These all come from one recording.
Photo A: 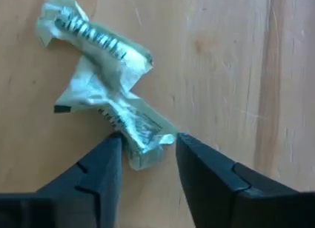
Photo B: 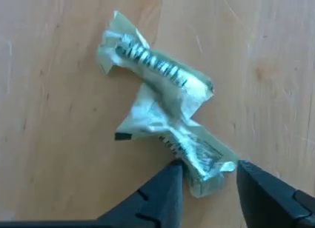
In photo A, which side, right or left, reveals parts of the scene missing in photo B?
Right
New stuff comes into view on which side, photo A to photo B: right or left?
Left
